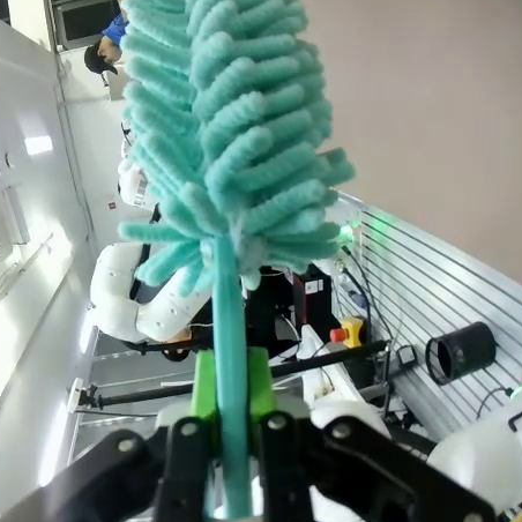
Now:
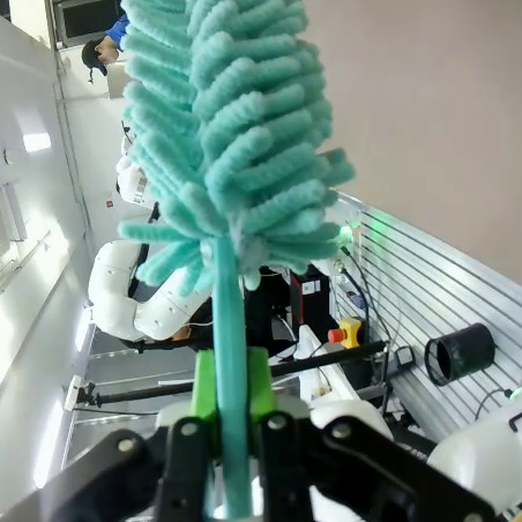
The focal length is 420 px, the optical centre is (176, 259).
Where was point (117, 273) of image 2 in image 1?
[119, 275]
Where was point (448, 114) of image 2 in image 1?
[445, 113]
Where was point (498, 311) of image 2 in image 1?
[499, 309]
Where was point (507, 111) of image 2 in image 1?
[503, 109]
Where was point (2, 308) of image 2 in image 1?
[6, 311]
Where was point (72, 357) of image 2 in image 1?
[76, 359]
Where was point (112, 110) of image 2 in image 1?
[113, 112]
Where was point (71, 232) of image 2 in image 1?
[73, 235]
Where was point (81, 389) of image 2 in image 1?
[83, 392]
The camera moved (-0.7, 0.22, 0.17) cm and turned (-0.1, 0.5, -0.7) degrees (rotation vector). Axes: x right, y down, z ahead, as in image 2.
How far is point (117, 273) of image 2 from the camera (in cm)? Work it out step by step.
In image 1: (119, 275)
Lens distortion: small
Corrected for the turn = (119, 275) rotated by (0.1, -0.5, 0.7) degrees = (115, 274)
Disparity in x = 115 - 117 = -2 px, too small to triangulate
Estimated depth ≈ 110.3 cm
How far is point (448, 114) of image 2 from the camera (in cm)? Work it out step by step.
In image 1: (445, 113)
Lens distortion: too large to triangulate
Estimated depth ≈ 38.0 cm
